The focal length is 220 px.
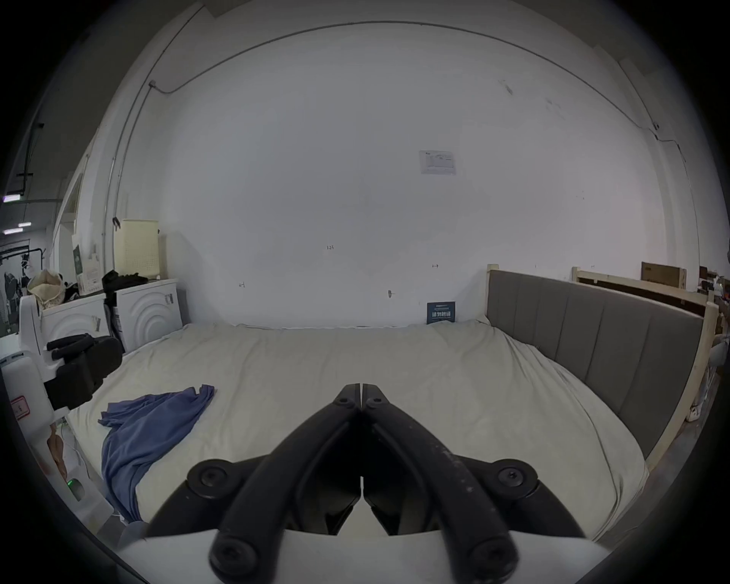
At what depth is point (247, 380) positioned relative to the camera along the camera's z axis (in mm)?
616

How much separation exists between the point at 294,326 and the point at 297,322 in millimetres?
33

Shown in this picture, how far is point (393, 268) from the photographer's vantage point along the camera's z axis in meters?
1.227

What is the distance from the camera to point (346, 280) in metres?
1.254

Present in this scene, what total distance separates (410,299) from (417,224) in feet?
1.435

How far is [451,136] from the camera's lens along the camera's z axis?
3.487 feet

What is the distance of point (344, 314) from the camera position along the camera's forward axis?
128.3 cm

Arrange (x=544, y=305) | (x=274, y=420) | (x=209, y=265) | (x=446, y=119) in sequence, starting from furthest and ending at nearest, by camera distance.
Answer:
(x=209, y=265)
(x=446, y=119)
(x=544, y=305)
(x=274, y=420)

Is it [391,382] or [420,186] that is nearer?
[391,382]

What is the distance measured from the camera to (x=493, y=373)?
1.912 feet

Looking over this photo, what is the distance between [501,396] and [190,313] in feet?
6.634

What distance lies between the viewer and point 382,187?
1.155 meters

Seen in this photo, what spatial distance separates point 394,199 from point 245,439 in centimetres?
126.1

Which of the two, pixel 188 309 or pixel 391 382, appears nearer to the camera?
pixel 391 382

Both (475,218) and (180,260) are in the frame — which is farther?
(180,260)

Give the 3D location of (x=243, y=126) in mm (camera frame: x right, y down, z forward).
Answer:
(-897, -1222, 1110)

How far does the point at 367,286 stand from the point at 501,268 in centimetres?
85.1

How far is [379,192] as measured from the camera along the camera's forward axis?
1161mm

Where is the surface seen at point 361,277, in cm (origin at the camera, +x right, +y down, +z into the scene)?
(-2.5, -8.9, 124.6)

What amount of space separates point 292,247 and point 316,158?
1.903 ft

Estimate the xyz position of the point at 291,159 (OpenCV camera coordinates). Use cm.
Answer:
(-47.0, -84.6, 114.8)

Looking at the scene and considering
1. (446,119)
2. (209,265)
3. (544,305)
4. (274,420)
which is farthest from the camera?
(209,265)

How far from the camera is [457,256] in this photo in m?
1.189
